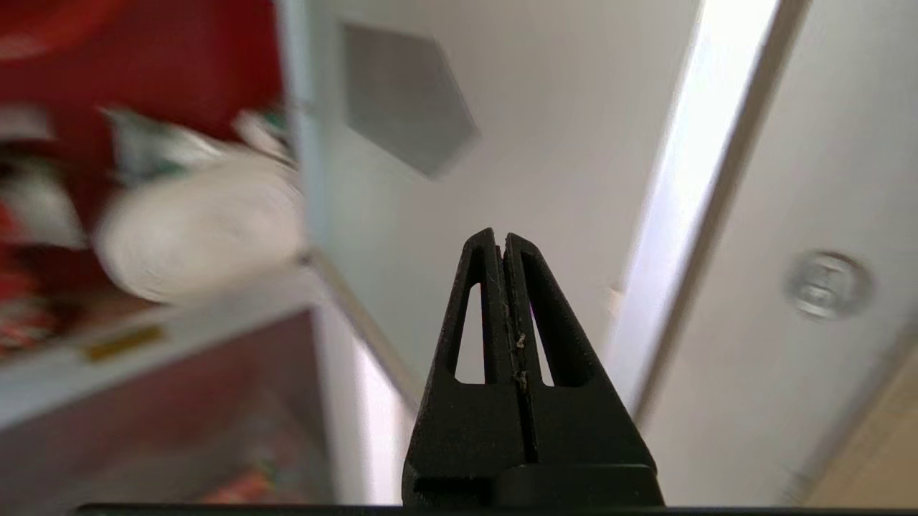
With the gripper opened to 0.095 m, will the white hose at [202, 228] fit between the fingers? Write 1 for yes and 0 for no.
0
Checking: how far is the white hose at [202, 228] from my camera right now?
0.670 m.
